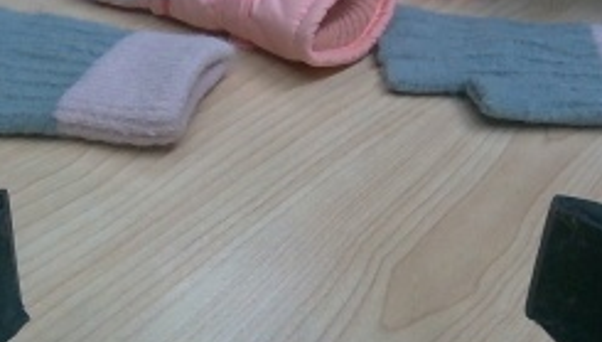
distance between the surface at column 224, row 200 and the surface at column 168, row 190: 2 cm
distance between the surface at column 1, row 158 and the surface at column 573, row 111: 24 cm
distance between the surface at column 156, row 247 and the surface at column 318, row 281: 5 cm
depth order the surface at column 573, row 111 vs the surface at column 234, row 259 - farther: The surface at column 573, row 111
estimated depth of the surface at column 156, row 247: 17 cm
